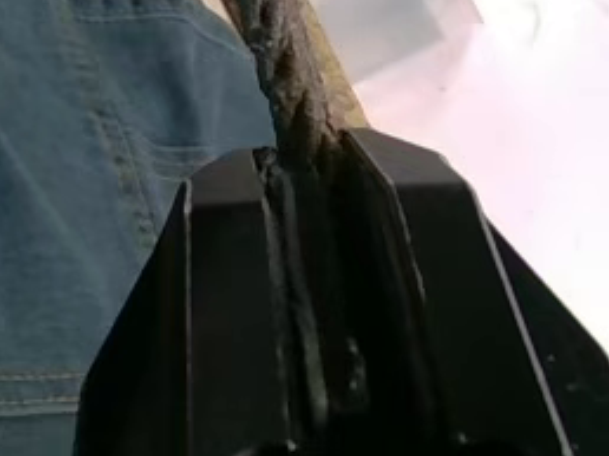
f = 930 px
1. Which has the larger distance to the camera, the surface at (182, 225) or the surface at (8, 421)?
The surface at (8, 421) is further away.
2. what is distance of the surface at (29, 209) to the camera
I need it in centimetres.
28.0 cm, roughly.
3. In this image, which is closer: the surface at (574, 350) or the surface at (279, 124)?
I'd say the surface at (574, 350).
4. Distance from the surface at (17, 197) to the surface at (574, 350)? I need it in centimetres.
It's about 23.6 cm.
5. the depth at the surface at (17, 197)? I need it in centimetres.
27.6 cm, roughly.
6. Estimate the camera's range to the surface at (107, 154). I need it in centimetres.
34.8 cm.
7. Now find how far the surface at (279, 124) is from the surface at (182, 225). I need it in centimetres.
It's about 2.0 cm.
